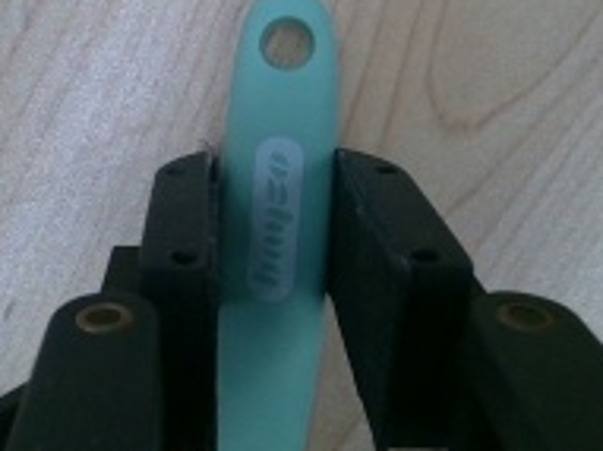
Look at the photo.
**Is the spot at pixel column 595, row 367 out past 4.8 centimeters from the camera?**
yes

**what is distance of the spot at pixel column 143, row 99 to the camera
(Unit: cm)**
roughly 10.3 centimeters

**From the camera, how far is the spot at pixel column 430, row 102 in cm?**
roughly 10.7 centimeters

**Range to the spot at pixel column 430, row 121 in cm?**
roughly 10.8 centimeters

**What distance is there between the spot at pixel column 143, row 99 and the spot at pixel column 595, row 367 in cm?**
roughly 7.0 centimeters

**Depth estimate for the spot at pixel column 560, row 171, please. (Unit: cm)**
roughly 11.1 centimeters

